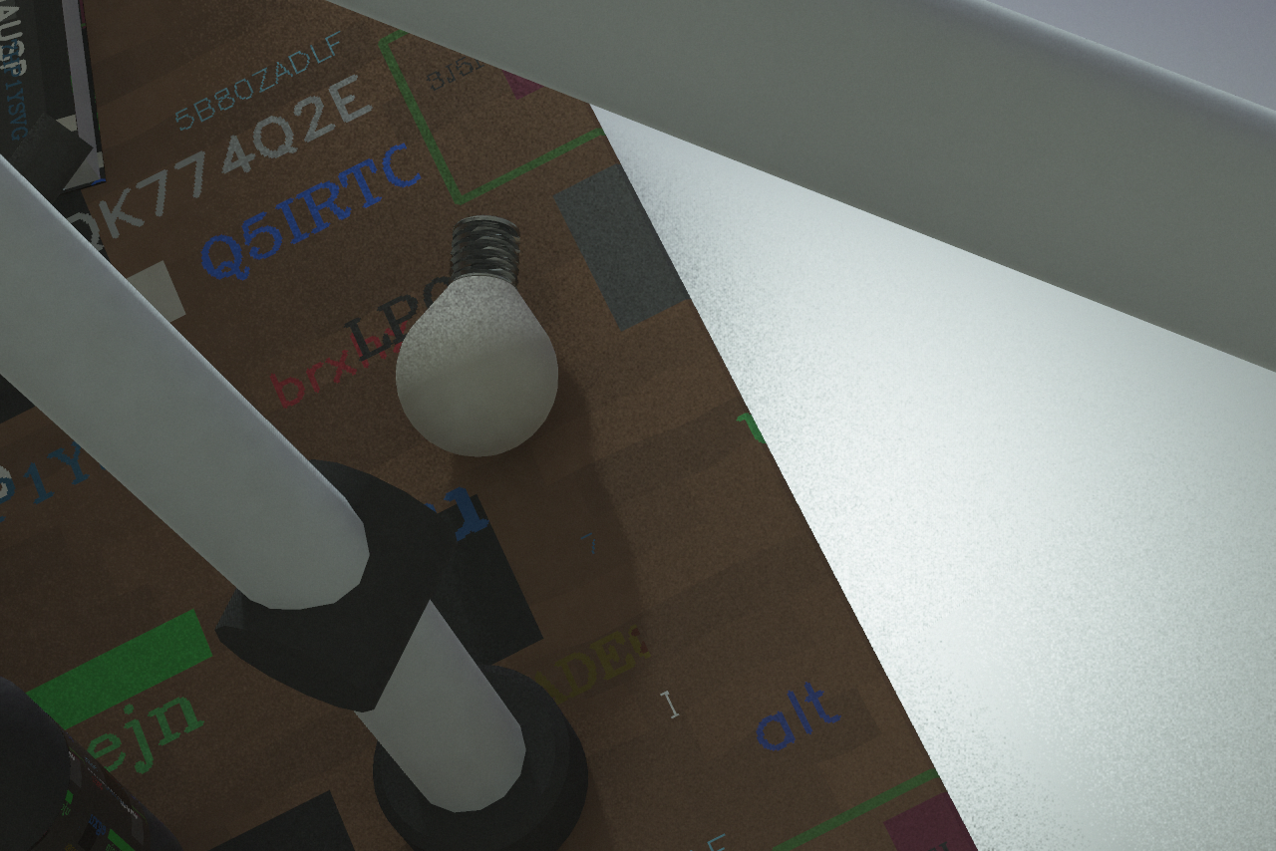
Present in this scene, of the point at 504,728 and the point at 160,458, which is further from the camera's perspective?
the point at 504,728

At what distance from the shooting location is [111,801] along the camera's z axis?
1.129m

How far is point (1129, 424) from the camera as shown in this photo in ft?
7.253

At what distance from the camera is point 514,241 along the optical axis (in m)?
1.247

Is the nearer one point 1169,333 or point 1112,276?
point 1112,276

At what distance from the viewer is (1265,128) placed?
56.3 cm

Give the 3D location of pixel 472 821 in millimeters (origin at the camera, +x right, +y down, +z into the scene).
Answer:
(-56, 134, 1144)

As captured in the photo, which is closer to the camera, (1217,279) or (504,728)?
(1217,279)

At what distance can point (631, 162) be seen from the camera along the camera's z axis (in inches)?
93.80

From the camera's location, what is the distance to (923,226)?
0.578 m

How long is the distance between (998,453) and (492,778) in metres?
1.132

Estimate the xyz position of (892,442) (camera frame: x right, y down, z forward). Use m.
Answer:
(0.169, 0.012, 2.243)

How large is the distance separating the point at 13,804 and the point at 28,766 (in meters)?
0.013

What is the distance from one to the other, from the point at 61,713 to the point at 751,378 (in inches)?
43.23

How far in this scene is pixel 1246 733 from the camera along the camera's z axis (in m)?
2.102

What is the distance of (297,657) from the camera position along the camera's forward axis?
99.8 centimetres

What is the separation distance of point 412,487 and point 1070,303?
1.085 m
